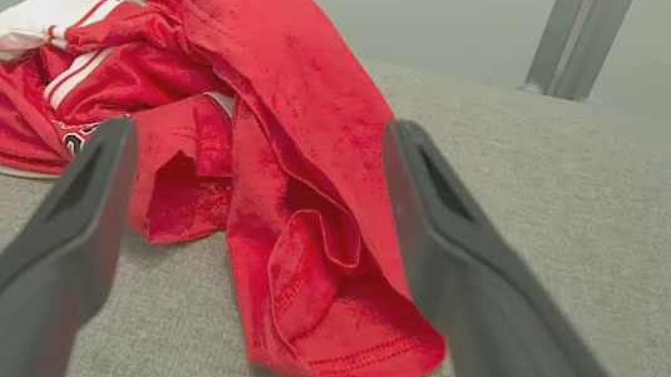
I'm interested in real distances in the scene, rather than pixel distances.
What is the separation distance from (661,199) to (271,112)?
0.249 meters

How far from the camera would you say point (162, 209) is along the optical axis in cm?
27.3

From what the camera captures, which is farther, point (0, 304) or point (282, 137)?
point (282, 137)

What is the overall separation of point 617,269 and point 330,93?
6.42 inches

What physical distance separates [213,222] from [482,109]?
23.6 cm

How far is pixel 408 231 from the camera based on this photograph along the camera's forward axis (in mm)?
94

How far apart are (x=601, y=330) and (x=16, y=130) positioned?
0.969 feet

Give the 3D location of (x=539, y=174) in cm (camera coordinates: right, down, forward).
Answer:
(11.9, -1.0, 38.5)

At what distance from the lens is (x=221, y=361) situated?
0.246 m

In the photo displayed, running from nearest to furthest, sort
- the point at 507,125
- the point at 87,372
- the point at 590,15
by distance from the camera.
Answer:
the point at 87,372
the point at 507,125
the point at 590,15

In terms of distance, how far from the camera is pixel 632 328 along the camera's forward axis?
0.979 ft

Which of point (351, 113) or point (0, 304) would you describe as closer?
point (0, 304)

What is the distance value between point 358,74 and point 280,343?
5.68 inches

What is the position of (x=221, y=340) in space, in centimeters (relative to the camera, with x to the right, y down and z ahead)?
(-4.6, 6.0, 25.2)

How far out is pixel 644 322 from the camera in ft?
0.996

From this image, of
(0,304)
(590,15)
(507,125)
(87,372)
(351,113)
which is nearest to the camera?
(0,304)

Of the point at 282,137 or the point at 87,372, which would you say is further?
the point at 282,137

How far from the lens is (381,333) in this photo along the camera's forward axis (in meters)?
0.266

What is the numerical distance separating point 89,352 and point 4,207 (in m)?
0.097

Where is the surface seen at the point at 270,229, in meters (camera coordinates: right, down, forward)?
(-0.028, 0.017, 0.267)

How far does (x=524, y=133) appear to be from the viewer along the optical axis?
428 mm

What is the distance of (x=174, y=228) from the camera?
278 mm

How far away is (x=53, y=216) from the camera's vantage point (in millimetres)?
81
